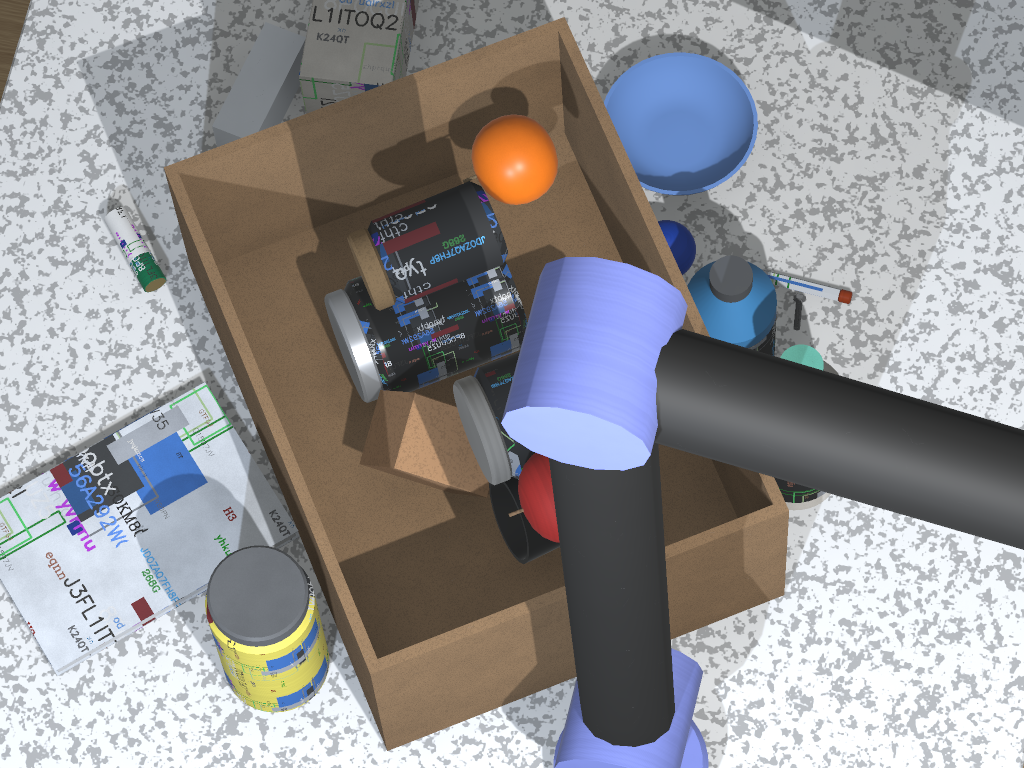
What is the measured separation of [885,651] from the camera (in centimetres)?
302.7

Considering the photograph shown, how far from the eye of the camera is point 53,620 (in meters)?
3.05

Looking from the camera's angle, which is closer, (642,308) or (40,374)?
(642,308)

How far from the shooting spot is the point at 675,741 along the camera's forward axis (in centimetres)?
285.1

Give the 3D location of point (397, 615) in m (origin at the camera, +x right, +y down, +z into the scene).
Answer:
(-0.081, 0.163, 3.048)

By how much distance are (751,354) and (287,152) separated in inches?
31.19

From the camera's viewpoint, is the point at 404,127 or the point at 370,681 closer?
the point at 370,681

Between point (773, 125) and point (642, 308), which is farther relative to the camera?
point (773, 125)

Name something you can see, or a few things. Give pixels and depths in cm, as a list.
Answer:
- bowl (683,122): 318.3 cm
- battery (135,249): 314.6 cm

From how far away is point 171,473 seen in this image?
3086mm

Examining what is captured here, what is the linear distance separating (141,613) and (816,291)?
53.8cm

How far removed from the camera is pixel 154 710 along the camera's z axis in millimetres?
3032

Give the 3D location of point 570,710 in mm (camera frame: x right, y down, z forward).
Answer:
(39, 217, 2872)

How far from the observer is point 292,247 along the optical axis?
3159mm

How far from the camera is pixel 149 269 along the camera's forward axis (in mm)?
3140

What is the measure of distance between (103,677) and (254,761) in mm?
125

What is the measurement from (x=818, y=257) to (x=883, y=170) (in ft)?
0.28

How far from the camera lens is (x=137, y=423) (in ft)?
10.18
